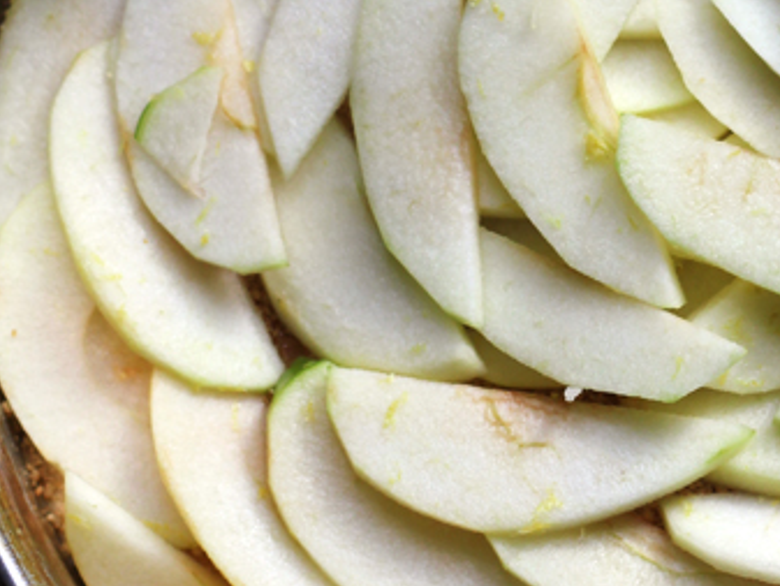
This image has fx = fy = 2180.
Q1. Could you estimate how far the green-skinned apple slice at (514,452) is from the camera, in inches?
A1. The depth is 13.2 in.

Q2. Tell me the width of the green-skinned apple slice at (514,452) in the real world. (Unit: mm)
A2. Something like 21 mm.

